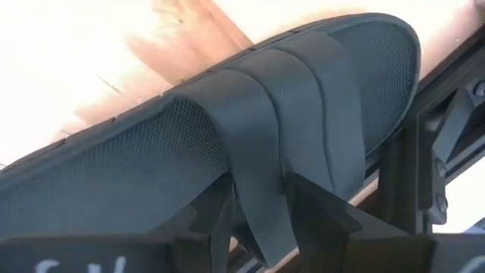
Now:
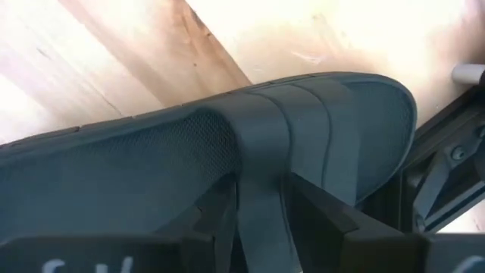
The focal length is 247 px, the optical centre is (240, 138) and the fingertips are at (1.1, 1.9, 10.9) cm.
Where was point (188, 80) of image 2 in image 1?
[179, 44]
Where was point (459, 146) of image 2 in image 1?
[482, 81]
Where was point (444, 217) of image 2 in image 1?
[465, 160]
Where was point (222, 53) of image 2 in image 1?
[208, 3]
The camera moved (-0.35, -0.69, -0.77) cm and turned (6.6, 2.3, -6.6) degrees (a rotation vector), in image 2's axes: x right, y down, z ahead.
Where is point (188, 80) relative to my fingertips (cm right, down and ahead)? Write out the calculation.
Same point in image 1: (179, 44)
Lens distortion: small, but the point shifts too little to triangulate reliably
Estimated depth ~ 13.9 cm
Right of the camera = (x - centre x) * depth / focal length = (188 - 240) * 13.9 / 247 = -2.9 cm
Down from the camera = (y - centre y) * depth / focal length = (80 - 138) * 13.9 / 247 = -3.3 cm
From the fingertips = (right, down, depth) - fingertips = (-2.9, -3.3, 13.9) - (1.1, 1.9, 10.9) = (-4.0, -5.2, 3.0) cm
Between the fingers? no
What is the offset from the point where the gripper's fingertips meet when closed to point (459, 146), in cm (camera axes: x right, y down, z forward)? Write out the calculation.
Same point in image 1: (482, 81)
Lens distortion: small
Corrected for the turn = (482, 81) rotated by (-6.6, -2.3, 6.6) degrees = (463, 138)
Shift in y = 138 - 146 = -8 px, too small to triangulate
Estimated depth ~ 16.4 cm
Right of the camera ~ 14.8 cm
Down from the camera ~ 0.6 cm
From the fingertips = (right, down, depth) - fingertips = (14.8, 0.6, 16.4) - (1.1, 1.9, 10.9) = (13.7, -1.3, 5.5) cm
Between the fingers? no
